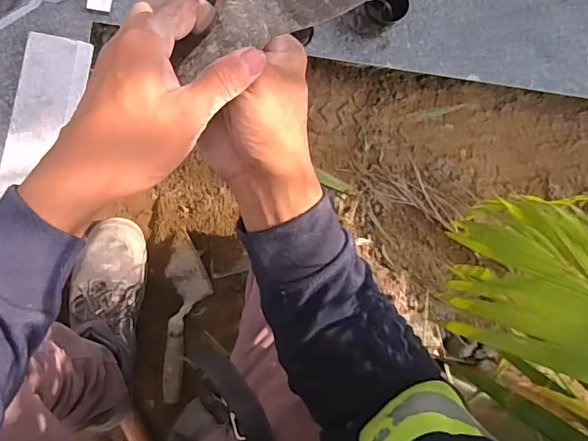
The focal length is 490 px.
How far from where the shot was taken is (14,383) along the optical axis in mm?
260

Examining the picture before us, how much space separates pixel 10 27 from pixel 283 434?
0.626 meters

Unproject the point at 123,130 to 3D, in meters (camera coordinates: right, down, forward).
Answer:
(-0.084, -0.044, 0.227)

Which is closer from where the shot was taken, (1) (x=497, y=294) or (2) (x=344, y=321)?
(1) (x=497, y=294)

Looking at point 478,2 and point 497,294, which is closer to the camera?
point 497,294

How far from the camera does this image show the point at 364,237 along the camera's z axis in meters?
0.853

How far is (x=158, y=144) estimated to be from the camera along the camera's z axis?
0.236m

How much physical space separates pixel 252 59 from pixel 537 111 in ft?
2.807

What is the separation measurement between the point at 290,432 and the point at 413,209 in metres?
0.499

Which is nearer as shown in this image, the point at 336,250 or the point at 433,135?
the point at 336,250

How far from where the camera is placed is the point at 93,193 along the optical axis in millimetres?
226

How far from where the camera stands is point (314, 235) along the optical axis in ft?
1.116

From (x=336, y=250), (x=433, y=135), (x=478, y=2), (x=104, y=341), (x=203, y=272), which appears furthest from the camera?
(x=433, y=135)

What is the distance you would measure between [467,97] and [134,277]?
2.174 ft

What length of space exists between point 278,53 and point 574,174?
85.4 cm

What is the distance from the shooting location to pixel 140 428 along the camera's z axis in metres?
0.763

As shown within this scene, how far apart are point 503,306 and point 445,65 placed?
1.892ft

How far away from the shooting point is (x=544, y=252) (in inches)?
12.97

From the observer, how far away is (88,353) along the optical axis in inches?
22.20

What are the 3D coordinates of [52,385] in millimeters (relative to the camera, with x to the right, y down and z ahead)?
(-225, 154, 440)

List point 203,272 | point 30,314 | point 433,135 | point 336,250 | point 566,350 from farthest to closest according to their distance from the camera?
point 433,135 → point 203,272 → point 336,250 → point 566,350 → point 30,314

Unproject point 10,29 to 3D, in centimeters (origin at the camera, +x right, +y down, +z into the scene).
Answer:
(-40.3, -27.2, 61.6)

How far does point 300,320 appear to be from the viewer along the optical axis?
360 millimetres
